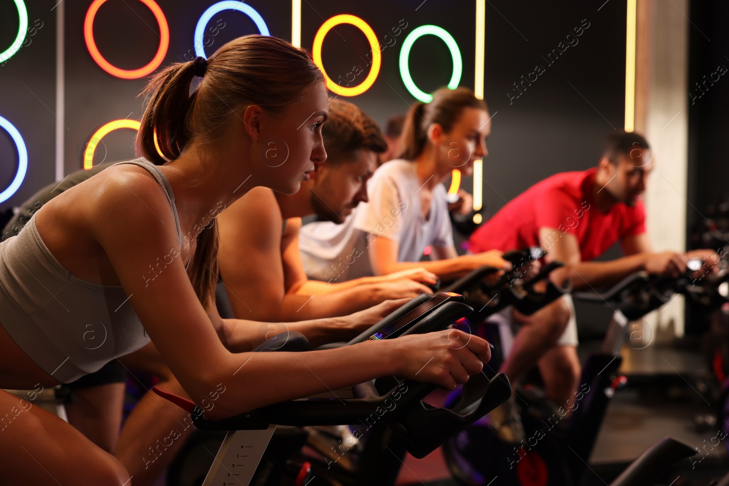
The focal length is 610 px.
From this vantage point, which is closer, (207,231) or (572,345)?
(207,231)

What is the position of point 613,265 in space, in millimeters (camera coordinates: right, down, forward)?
(1203, 110, 2938)

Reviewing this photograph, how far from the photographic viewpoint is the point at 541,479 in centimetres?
265

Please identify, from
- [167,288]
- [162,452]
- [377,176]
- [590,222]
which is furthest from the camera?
[590,222]

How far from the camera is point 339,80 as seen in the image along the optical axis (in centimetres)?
359

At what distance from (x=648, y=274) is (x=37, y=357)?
8.00 feet

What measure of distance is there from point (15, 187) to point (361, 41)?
1.97 m

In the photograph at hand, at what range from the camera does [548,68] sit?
5027mm

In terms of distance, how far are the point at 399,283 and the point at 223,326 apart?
50 cm

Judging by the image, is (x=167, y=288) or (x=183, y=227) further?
(x=183, y=227)

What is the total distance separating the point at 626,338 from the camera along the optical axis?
9.43ft

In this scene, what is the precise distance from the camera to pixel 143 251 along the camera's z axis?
96cm

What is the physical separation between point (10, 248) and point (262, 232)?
26.3 inches

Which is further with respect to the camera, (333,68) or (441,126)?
(333,68)

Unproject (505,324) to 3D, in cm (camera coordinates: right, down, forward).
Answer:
(73, 42, 312)

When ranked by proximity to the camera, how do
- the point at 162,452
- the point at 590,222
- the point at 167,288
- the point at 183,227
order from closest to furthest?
the point at 167,288 → the point at 183,227 → the point at 162,452 → the point at 590,222

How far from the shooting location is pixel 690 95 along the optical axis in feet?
18.8

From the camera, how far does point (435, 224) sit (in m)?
2.94

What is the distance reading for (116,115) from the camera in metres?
3.06

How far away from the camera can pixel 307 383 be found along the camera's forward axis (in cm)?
93

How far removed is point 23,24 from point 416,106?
1807 mm

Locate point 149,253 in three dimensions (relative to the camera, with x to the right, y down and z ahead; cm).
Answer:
(-34, 2, 96)

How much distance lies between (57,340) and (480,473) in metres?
2.20
